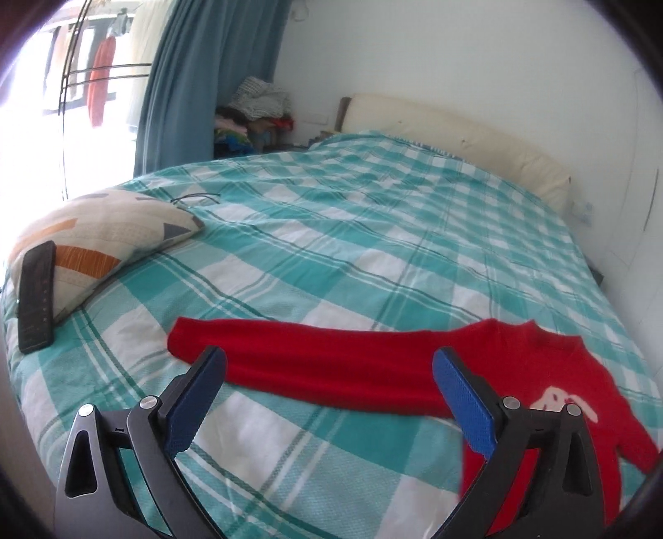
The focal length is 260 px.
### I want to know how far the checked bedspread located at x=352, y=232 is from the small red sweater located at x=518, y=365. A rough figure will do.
It comes to 41 cm.

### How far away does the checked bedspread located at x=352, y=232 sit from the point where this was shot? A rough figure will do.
Looks like 53 cm.

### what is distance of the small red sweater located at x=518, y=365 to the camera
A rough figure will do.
The camera is 28 cm from the small red sweater located at x=518, y=365.

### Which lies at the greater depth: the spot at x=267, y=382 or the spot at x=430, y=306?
the spot at x=430, y=306

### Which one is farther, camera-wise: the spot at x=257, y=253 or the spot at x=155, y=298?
My answer is the spot at x=257, y=253.

